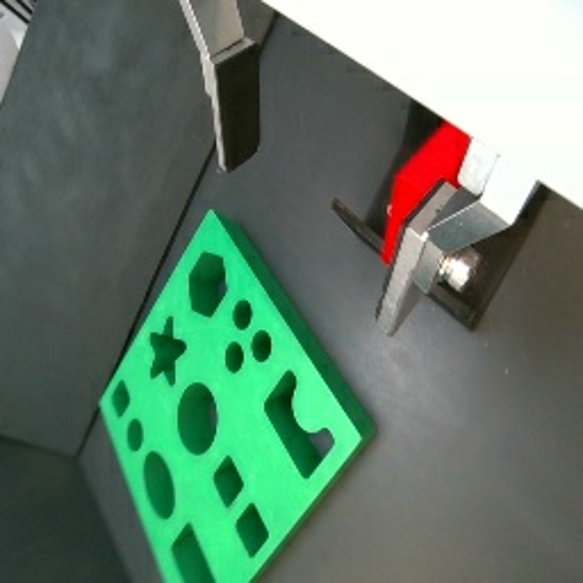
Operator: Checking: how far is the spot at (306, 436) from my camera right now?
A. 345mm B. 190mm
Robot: A
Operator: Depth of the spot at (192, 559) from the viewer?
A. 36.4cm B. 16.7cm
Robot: A
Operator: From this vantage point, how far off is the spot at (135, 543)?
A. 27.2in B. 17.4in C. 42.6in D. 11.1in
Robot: B
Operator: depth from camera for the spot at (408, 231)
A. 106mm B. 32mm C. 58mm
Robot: A
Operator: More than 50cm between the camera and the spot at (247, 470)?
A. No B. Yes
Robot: A
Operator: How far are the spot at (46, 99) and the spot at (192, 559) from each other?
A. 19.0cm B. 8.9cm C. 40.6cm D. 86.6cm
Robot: C
